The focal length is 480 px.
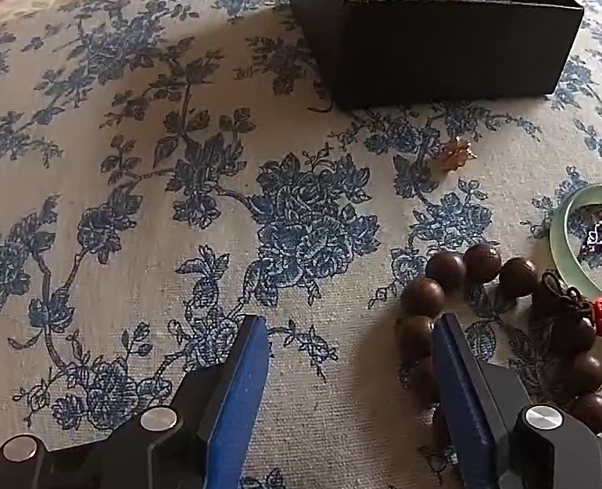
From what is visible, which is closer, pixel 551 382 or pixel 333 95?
pixel 551 382

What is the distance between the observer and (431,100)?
0.725 feet

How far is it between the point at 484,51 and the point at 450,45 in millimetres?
19

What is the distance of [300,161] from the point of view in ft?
0.641

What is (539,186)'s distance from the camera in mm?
190

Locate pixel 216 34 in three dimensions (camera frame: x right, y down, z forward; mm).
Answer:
(-52, -123, 263)

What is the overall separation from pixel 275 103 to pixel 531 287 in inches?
5.56

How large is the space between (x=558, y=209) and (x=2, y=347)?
211 millimetres

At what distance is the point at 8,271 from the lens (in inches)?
6.31

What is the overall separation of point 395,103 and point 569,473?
0.626 feet

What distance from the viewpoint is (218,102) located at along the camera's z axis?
22.0cm

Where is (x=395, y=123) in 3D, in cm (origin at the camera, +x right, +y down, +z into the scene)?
(4.3, -5.5, 21.2)

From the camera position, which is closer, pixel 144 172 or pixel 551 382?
pixel 551 382

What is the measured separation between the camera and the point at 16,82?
0.238 metres

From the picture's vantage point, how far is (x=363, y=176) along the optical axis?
0.192 meters

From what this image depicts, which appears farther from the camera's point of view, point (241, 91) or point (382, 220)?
point (241, 91)

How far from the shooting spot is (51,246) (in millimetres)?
168

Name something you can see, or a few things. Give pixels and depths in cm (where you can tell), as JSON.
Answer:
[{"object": "brown wooden bead bracelet", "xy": [510, 324]}, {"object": "small gold charm", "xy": [455, 155], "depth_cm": 18.9}, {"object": "black open box", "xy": [431, 19], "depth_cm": 18.3}, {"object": "rounded table", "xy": [119, 223], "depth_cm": 17.5}]
